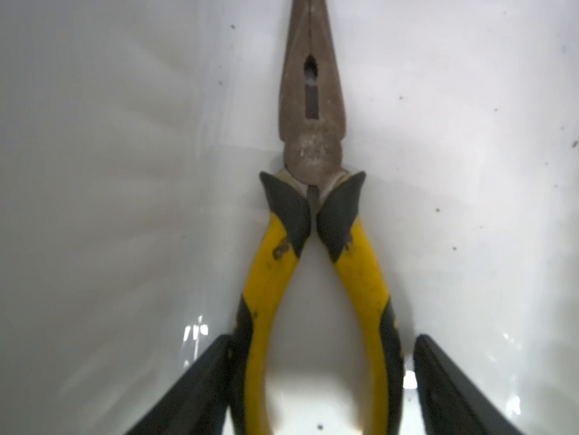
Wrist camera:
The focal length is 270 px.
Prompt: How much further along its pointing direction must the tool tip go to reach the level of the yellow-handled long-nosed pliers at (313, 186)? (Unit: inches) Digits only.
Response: 0.6

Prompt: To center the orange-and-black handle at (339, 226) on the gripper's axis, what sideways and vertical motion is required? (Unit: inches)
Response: right: 0.2, up: 1.7

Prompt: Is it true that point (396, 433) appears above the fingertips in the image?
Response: no

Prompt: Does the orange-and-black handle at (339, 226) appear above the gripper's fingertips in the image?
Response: yes

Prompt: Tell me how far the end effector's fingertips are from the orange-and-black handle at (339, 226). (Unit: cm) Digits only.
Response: 4.5

